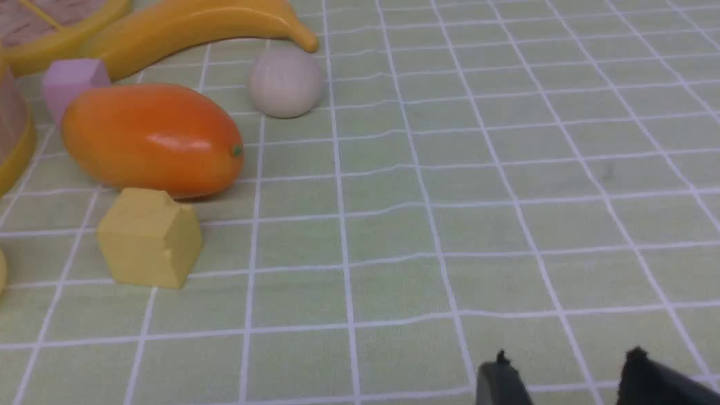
### Check whether the width of the off-white bun at (286,77) is under 70 mm. Answer yes or no.
Yes

### Estimate the distance from the camera to the off-white bun at (286,77). Use a full sentence.
The off-white bun at (286,77) lies at roughly 410 mm from the camera.

